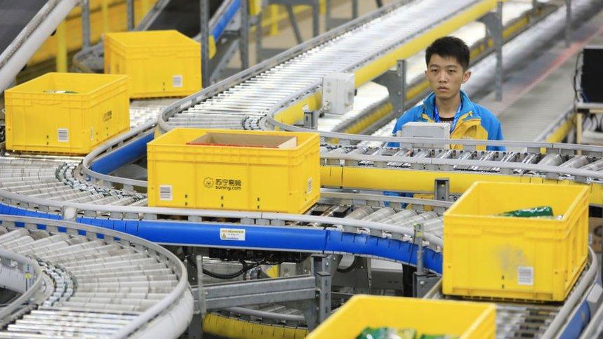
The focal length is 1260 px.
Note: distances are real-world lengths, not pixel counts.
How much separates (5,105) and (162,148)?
205 centimetres

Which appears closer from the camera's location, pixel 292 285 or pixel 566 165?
pixel 292 285

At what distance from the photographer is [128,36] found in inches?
432

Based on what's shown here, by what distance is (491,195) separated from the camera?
584cm

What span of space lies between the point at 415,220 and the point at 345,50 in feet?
17.6

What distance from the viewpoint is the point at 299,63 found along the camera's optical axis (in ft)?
37.4

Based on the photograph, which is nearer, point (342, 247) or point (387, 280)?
point (342, 247)

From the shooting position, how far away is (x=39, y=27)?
1091 centimetres

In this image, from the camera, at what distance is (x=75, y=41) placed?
64.7 ft

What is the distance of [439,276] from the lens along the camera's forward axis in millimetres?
6096

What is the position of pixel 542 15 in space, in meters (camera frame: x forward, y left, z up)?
(17.48, -3.33, 2.13)

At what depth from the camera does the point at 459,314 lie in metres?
4.25

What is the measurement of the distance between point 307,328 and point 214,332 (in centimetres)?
62

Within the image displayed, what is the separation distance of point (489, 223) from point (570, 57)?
37.5 ft

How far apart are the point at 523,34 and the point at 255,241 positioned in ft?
39.3

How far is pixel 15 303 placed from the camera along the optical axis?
5.31 meters

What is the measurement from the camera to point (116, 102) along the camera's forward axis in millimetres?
8948

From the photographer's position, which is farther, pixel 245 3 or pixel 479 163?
pixel 245 3

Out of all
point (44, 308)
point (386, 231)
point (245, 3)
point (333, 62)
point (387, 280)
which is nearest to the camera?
point (44, 308)

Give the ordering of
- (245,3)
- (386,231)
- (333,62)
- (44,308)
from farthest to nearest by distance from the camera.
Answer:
(245,3), (333,62), (386,231), (44,308)

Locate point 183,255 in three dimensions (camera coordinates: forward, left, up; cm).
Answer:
(704, 66, -48)

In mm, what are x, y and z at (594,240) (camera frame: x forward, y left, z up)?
(11719, -2715, -658)

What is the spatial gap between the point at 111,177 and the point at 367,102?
5100 mm
